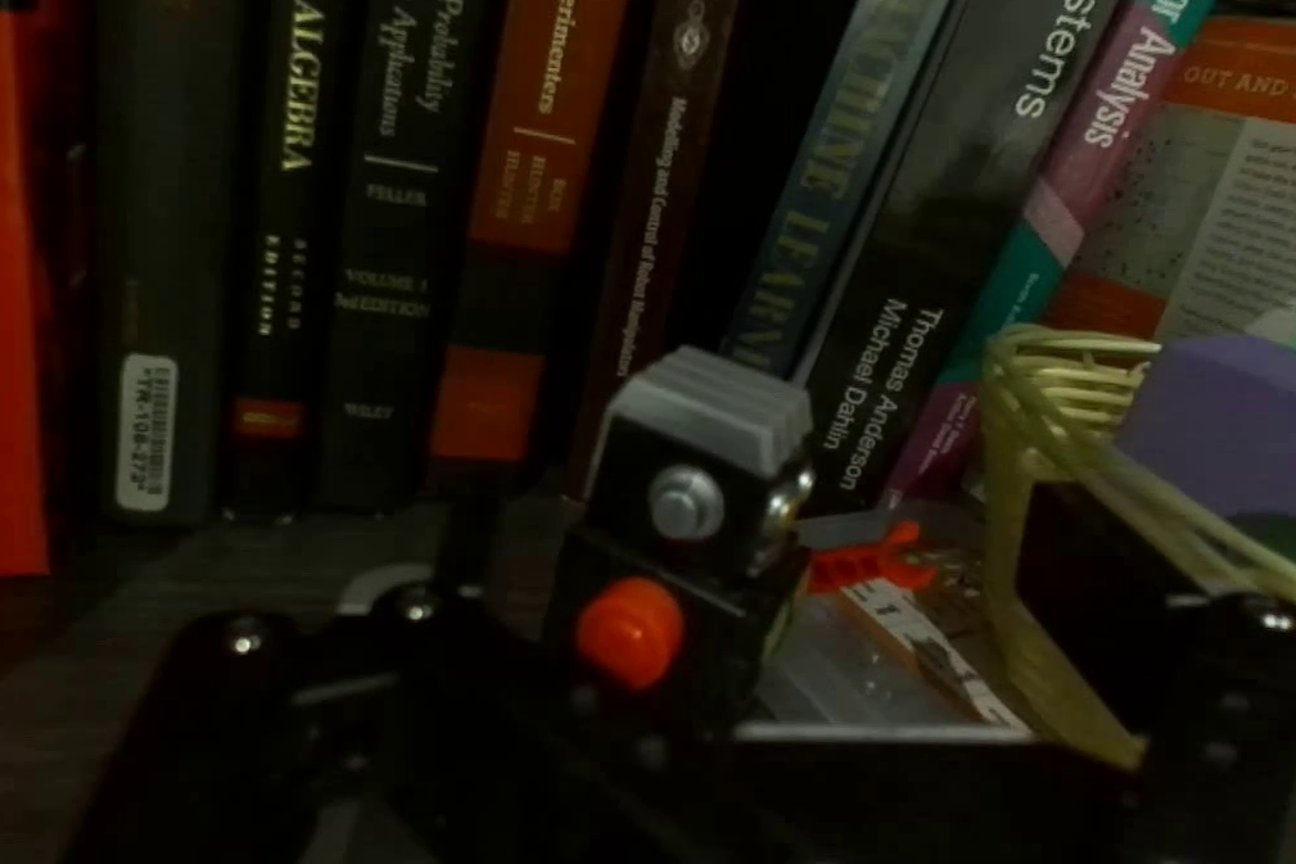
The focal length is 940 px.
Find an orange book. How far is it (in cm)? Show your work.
Location: (529, 226)
Endpoints: (475, 194), (577, 217)
Span in pixels = √((577 - 475)² + (217 - 194)²) = 105 px
Physical span ≈ 2.9 cm
Distance from the camera = focal length × physical span / span in pixels = 940 × 2.9 / 105 = 26.0 cm
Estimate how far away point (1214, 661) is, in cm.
9.7
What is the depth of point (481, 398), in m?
0.28
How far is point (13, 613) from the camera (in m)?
0.22
